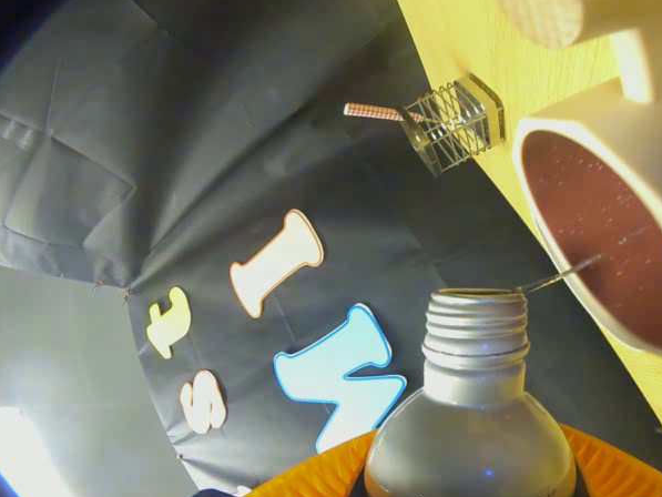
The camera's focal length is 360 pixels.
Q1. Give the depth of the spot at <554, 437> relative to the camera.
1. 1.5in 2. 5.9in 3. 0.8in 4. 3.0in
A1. 4

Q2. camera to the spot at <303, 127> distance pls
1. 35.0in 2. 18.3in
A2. 1

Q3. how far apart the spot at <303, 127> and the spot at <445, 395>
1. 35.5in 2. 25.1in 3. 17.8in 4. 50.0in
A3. 1

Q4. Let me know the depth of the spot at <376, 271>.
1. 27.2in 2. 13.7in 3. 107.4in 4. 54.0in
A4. 1

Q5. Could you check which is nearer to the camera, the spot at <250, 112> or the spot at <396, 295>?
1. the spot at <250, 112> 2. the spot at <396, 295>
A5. 2

